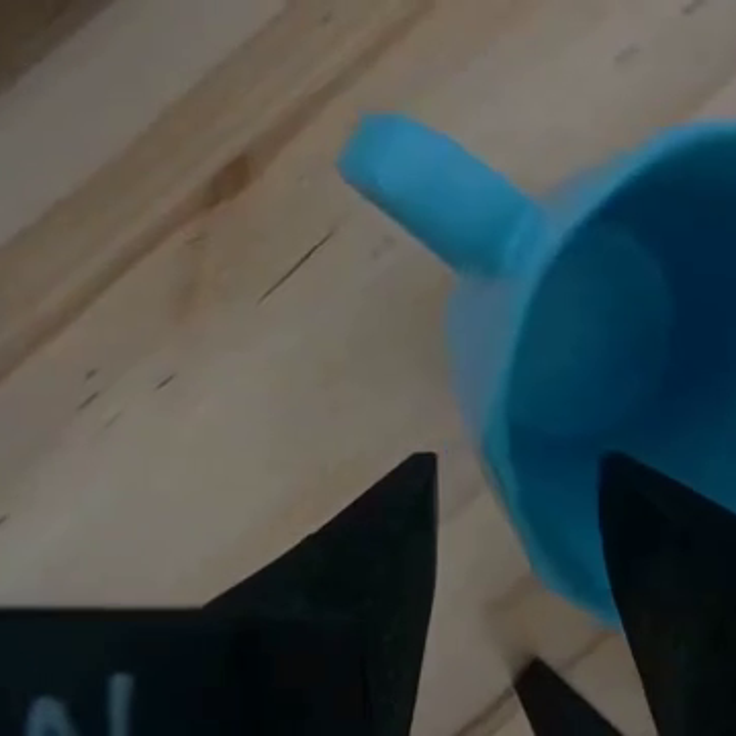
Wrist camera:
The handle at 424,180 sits 101 mm from the camera.
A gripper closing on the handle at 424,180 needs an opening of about 15 mm.
